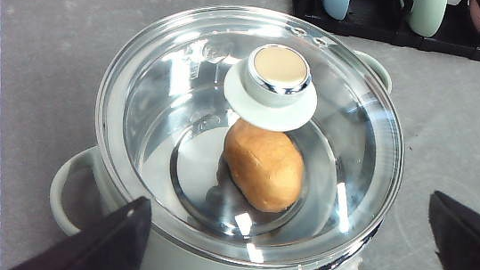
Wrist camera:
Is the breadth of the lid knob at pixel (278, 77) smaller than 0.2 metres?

yes

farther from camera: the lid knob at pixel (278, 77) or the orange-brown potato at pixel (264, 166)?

the orange-brown potato

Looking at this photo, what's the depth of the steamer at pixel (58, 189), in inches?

10.5 inches

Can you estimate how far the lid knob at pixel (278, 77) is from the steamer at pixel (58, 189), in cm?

16.2 centimetres

